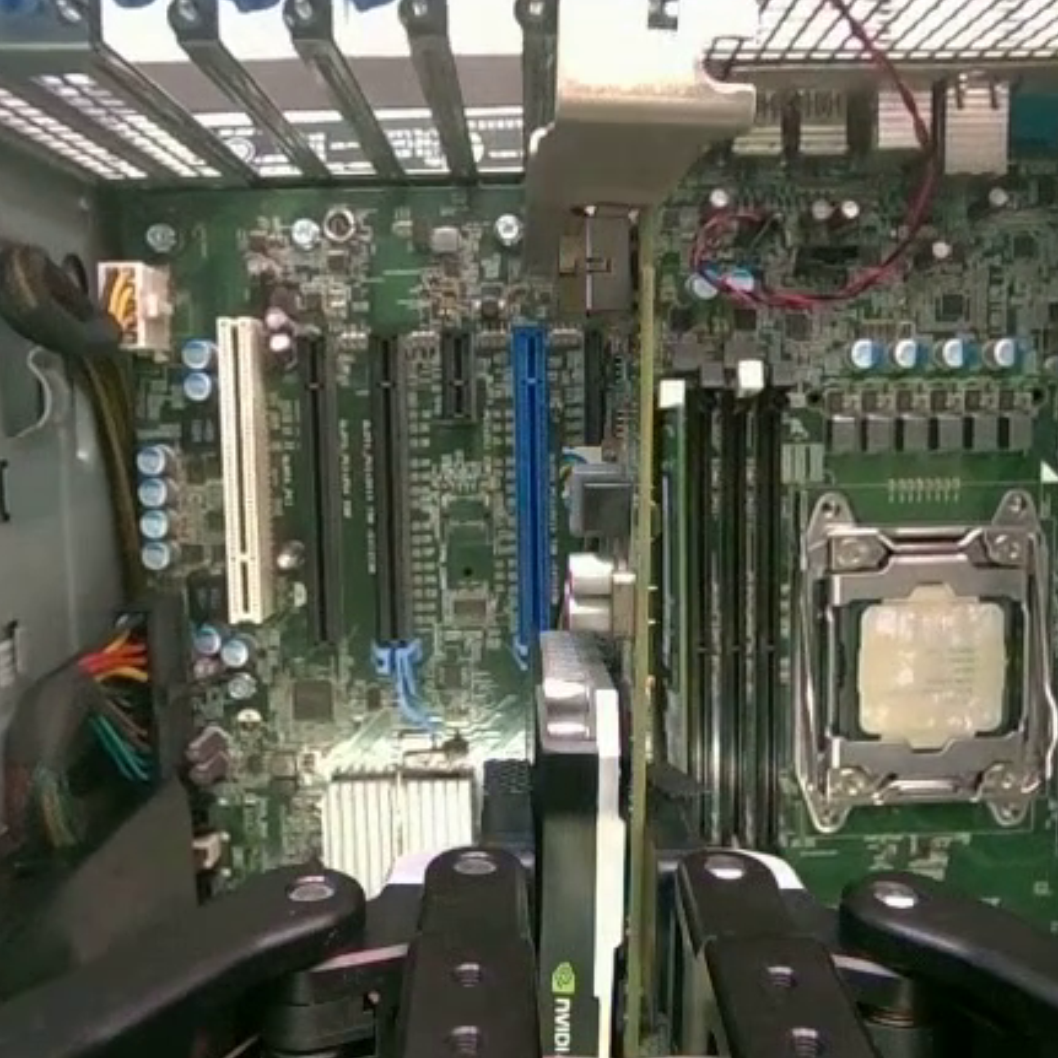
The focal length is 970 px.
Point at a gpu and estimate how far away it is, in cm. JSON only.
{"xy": [578, 710], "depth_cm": 13.1}
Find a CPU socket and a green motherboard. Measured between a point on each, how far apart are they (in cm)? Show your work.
CPU socket: pixel (929, 659), depth: about 28.3 cm
Green motherboard: pixel (420, 501), depth: about 28.5 cm
Offset across the image: about 15.6 cm
Depth offset = 28.5 - 28.3 = 0.2 cm
Distance = sqrt(offset across the image^2 + depth offset^2) = sqrt(15.6^2 + 0.2^2) = 15.6 cm
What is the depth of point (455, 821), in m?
0.287
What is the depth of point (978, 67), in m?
0.243
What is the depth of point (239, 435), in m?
0.273
